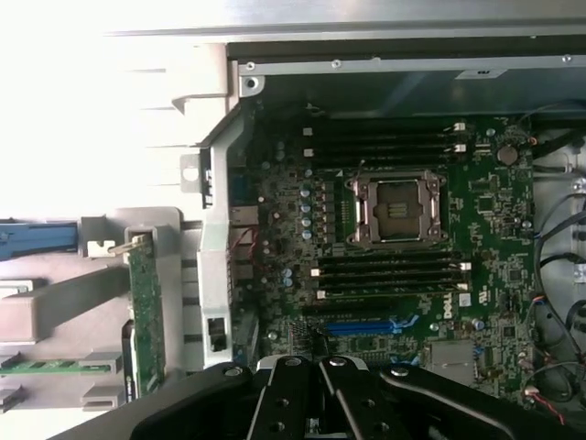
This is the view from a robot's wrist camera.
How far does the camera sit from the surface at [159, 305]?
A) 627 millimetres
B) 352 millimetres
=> B) 352 millimetres
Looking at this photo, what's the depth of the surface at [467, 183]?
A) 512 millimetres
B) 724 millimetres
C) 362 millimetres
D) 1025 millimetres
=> C) 362 millimetres
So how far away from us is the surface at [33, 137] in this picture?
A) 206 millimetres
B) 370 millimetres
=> B) 370 millimetres
